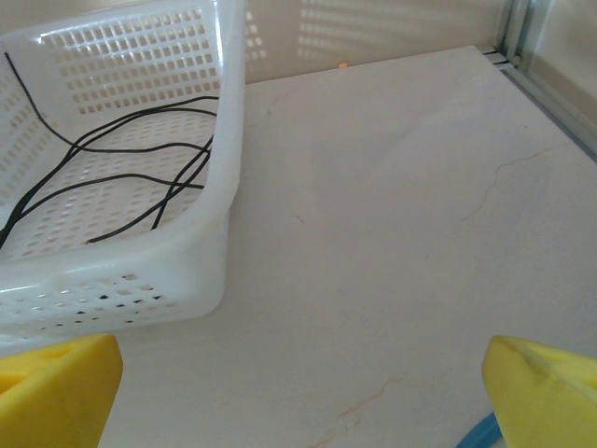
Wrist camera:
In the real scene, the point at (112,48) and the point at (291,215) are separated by 11.0 inches, point to point.
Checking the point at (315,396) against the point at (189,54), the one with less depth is the point at (315,396).
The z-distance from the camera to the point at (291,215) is 10.8 inches.
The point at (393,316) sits 8.1 inches from the camera.
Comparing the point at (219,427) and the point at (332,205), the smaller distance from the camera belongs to the point at (219,427).
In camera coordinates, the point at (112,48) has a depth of 14.9 inches.
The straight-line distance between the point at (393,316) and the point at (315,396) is 2.4 inches.
